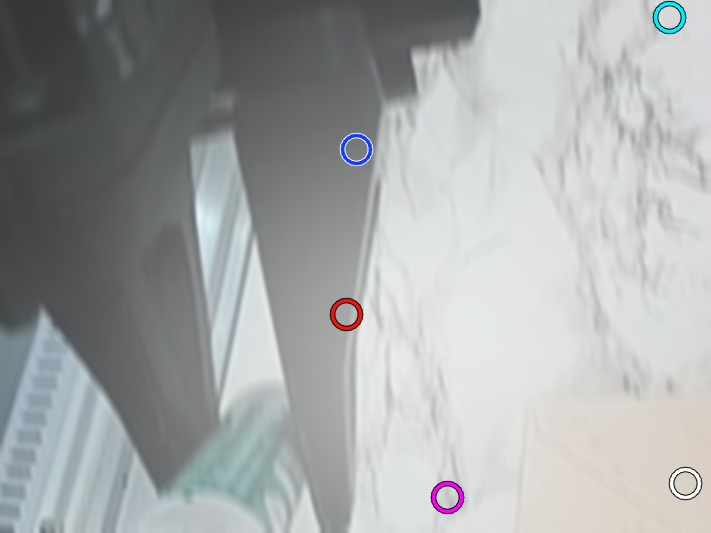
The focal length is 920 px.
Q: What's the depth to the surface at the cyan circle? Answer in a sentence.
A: Its depth is about 449 millimetres.
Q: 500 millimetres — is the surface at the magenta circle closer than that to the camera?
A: Yes.
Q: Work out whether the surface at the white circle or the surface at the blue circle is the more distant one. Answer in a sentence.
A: The surface at the white circle, it's more distant.
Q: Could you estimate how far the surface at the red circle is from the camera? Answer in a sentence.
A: The camera is 140 millimetres from the surface at the red circle.
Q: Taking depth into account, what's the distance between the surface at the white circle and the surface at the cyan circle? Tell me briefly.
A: About 239 millimetres apart.
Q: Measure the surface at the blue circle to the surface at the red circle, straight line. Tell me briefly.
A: ~26 millimetres
